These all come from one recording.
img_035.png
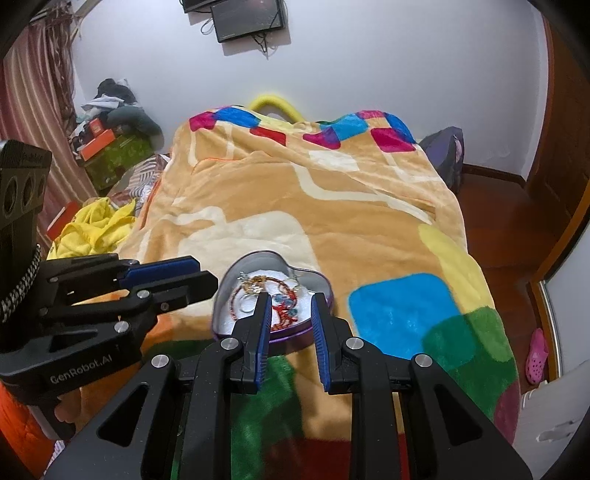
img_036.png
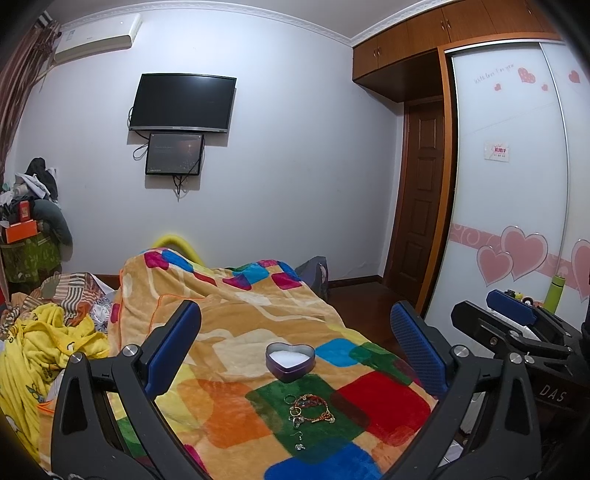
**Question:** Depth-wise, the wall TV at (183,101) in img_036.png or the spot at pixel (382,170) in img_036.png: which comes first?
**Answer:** The wall TV at (183,101) in img_036.png is nearer the lens.

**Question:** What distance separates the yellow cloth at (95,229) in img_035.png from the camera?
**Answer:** Roughly 49.8 cm.

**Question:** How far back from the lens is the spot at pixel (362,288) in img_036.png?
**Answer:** It's roughly 223.7 cm from the lens.

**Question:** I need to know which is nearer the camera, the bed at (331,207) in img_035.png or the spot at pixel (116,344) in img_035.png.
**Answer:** Looks like the spot at pixel (116,344) in img_035.png.

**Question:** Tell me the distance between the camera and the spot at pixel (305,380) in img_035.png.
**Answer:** It's about 14.3 cm away.

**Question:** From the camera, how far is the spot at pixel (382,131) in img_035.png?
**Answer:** That's 55.2 cm.

